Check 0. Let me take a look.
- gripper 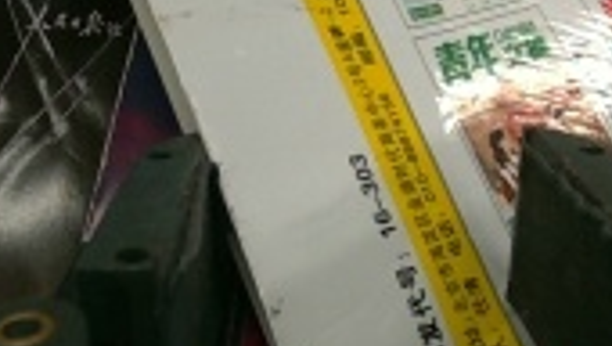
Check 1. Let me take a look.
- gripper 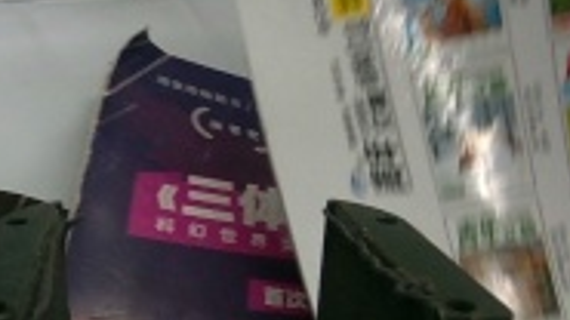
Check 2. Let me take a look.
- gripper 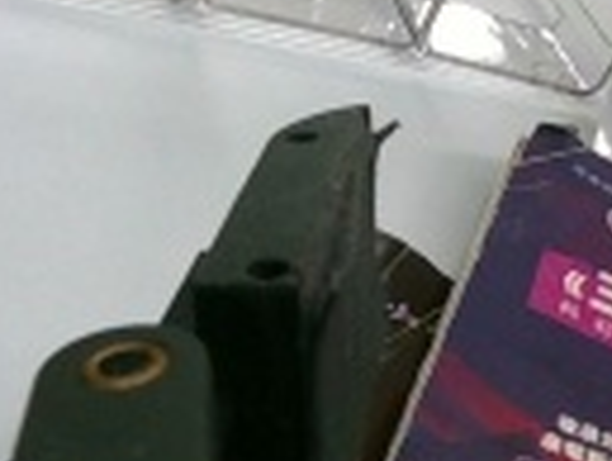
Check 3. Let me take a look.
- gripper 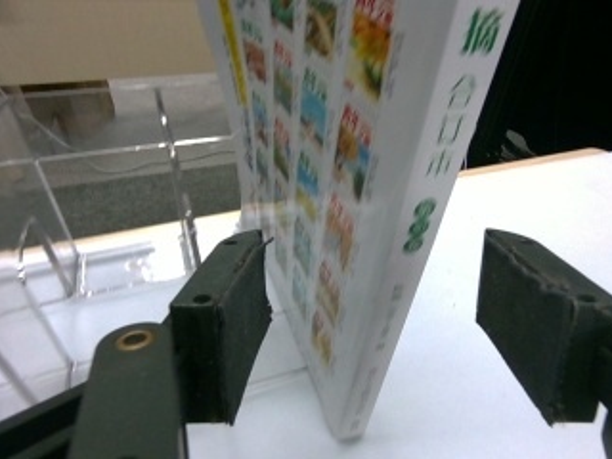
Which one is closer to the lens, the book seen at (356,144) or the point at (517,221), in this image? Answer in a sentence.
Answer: Of the book seen at (356,144) and the point at (517,221), the lower depth value goes to the book seen at (356,144).
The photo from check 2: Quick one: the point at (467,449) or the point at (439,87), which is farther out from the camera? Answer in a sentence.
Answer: Of the point at (439,87) and the point at (467,449), the camera is farther from the point at (439,87).
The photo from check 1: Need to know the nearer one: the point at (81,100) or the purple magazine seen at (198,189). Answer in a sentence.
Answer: Between the point at (81,100) and the purple magazine seen at (198,189), the one closer to the camera is the purple magazine seen at (198,189).
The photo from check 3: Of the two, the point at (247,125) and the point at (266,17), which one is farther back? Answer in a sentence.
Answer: Of the point at (247,125) and the point at (266,17), the camera is farther from the point at (247,125).
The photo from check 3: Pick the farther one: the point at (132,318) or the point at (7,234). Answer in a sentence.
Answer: In terms of distance to the camera, between the point at (132,318) and the point at (7,234) the larger belongs to the point at (132,318).
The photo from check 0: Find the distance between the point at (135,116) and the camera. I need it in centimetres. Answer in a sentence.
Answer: The camera is separated from the point at (135,116) by 13.7 centimetres.
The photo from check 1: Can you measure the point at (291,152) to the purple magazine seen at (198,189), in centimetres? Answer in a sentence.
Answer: The vector from the point at (291,152) to the purple magazine seen at (198,189) has a length of 3.5 centimetres.
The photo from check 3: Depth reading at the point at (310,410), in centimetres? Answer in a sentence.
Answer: From where the picture was taken, the point at (310,410) is about 23.7 centimetres away.
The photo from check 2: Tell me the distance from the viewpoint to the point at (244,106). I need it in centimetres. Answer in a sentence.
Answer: The camera sees the point at (244,106) at a depth of 30.8 centimetres.
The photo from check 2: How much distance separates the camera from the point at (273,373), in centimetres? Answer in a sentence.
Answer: The z-distance from the camera to the point at (273,373) is 7.4 centimetres.
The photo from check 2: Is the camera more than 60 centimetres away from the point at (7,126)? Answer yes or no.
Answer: No
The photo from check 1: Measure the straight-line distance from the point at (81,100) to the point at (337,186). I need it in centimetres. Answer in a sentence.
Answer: The Euclidean distance from the point at (81,100) to the point at (337,186) measures 10.9 centimetres.
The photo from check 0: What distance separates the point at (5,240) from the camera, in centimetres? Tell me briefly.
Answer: The depth of the point at (5,240) is 12.7 centimetres.
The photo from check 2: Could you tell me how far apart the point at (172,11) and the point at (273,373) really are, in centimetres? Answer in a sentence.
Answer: The 3D distance between the point at (172,11) and the point at (273,373) comes to 27.3 centimetres.
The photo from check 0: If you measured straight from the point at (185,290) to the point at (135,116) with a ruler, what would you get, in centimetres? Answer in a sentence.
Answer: A string stretched from the point at (185,290) to the point at (135,116) would measure 6.6 centimetres.
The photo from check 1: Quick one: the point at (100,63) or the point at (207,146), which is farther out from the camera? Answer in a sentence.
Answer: Between the point at (207,146) and the point at (100,63), the greater distance from the camera belongs to the point at (100,63).
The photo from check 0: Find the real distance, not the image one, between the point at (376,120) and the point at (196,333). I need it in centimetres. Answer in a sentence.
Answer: The point at (196,333) lies at a distance from the point at (376,120) of about 3.6 centimetres.
